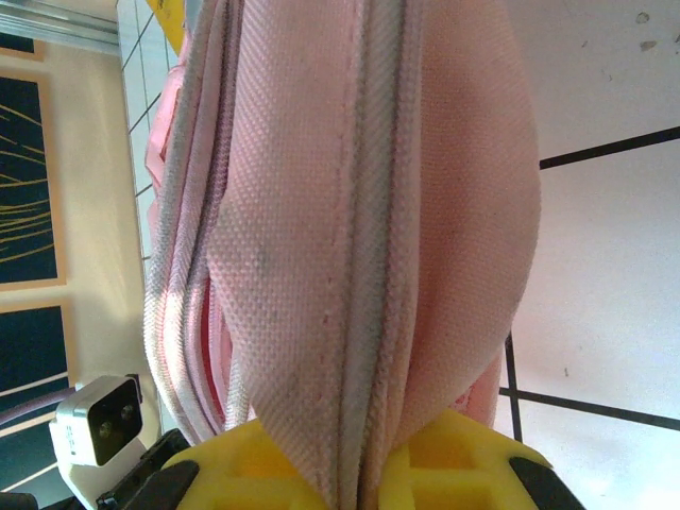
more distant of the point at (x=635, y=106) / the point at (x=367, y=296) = point at (x=635, y=106)
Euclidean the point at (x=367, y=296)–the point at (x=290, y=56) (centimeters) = 3.9
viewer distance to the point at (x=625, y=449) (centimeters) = 15.9
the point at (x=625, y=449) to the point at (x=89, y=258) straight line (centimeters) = 73.5
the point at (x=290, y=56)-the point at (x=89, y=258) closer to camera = point at (x=290, y=56)
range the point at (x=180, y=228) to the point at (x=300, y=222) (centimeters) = 2.8
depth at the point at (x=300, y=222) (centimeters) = 6.2
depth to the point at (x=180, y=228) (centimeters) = 7.7
